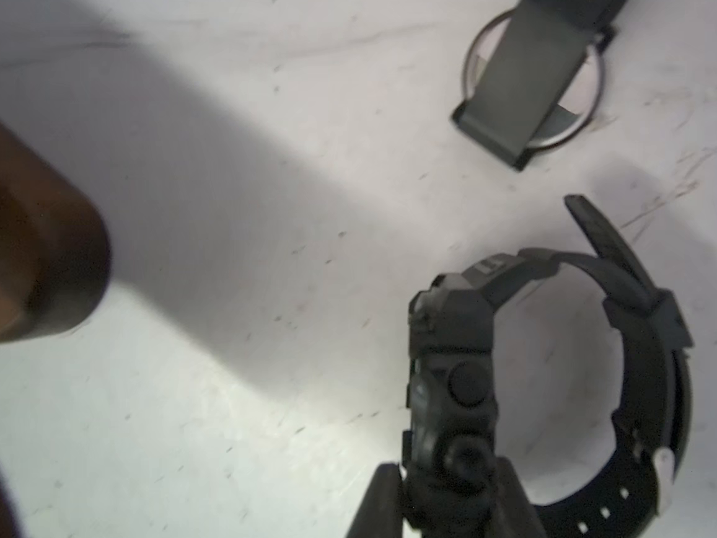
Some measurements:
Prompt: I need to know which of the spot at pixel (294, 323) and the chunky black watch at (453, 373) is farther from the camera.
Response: the spot at pixel (294, 323)

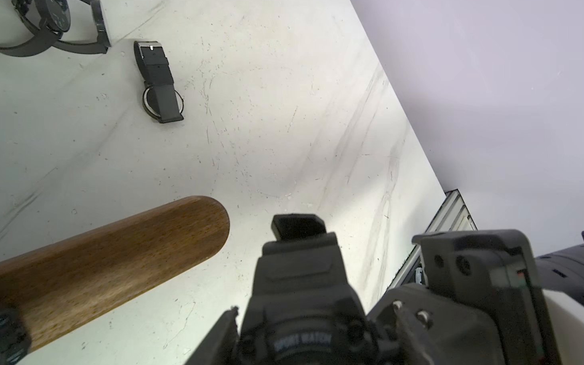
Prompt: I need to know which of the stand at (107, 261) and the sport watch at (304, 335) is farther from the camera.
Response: the stand

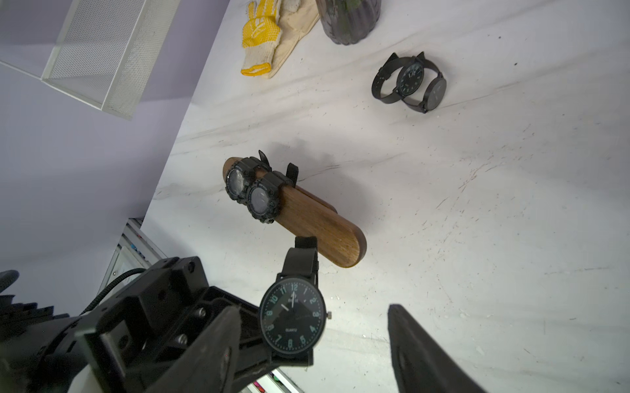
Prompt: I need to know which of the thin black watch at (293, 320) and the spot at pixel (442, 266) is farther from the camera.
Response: the spot at pixel (442, 266)

